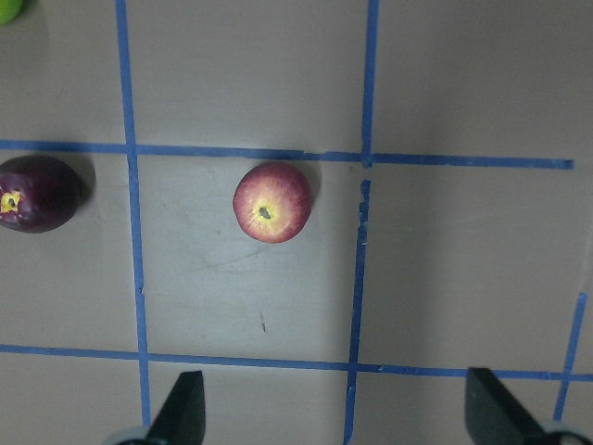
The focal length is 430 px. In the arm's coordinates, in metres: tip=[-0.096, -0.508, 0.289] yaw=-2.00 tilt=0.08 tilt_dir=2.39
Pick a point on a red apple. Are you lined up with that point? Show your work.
Red apple: at (272, 199)
Where the gripper would land: (319, 224)
Offset right in the image ≈ -0.043 m
Offset up in the image ≈ 0.035 m
Image right, in the arm's axes = (cos(yaw), sin(yaw)) = (cos(-2.00), sin(-2.00)) = (-0.416, -0.909)
Image up, in the arm's axes = (-sin(yaw), cos(yaw)) = (0.909, -0.416)
Move = offset right × image right + offset up × image up = -0.043 × (-0.416, -0.909) + 0.035 × (0.909, -0.416) = (0.050, 0.025) m
Target = tip + move = (-0.096, -0.508) + (0.050, 0.025) = (-0.046, -0.483) m
Length of the move = √(0.050² + 0.025²) = 0.056 m
Lined up (within 0.02 m)? 0.056 ≥ 0.02, so no
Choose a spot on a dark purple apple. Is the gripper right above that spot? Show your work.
Dark purple apple: at (40, 185)
Where the gripper would land: (319, 224)
Offset right in the image ≈ -0.254 m
Offset up in the image ≈ 0.052 m
Image right, in the arm's axes = (cos(yaw), sin(yaw)) = (cos(-2.00), sin(-2.00)) = (-0.416, -0.909)
Image up, in the arm's axes = (-sin(yaw), cos(yaw)) = (0.909, -0.416)
Move = offset right × image right + offset up × image up = -0.254 × (-0.416, -0.909) + 0.052 × (0.909, -0.416) = (0.153, 0.209) m
Target = tip + move = (-0.096, -0.508) + (0.153, 0.209) = (0.057, -0.299) m
Length of the move = √(0.153² + 0.209²) = 0.259 m
Lined up (within 0.02 m)? 0.259 ≥ 0.02, so no
